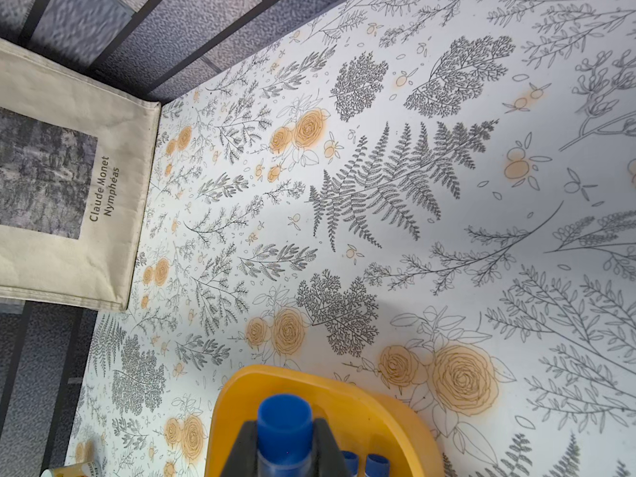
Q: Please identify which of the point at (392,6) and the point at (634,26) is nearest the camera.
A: point at (634,26)
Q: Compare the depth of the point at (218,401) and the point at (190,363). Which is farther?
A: point at (190,363)
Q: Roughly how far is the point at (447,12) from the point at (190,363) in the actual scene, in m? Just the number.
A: 0.415
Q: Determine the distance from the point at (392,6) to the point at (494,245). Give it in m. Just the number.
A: 0.232
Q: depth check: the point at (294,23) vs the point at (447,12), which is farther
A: point at (294,23)
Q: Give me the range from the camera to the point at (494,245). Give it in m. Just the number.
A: 0.225
